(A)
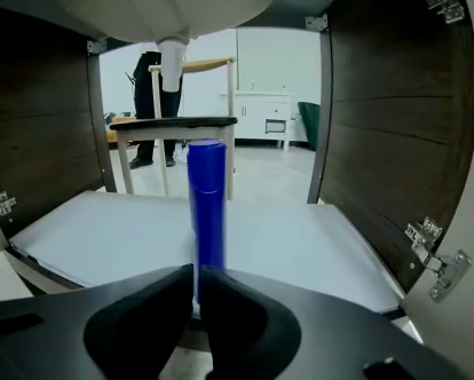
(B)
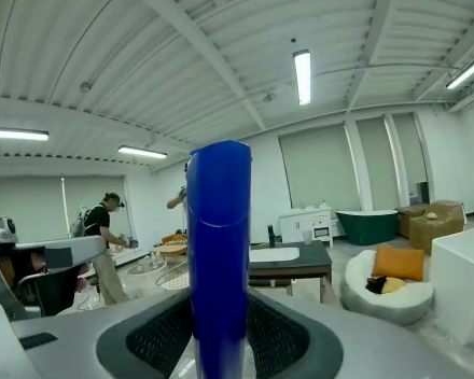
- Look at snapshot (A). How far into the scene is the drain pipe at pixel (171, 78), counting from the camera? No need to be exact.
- around 26 cm
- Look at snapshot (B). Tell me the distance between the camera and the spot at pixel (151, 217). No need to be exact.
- around 448 cm
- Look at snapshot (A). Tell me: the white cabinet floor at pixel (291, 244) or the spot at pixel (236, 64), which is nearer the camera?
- the white cabinet floor at pixel (291, 244)
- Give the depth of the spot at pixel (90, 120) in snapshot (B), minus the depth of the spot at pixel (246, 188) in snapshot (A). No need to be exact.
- 63 cm
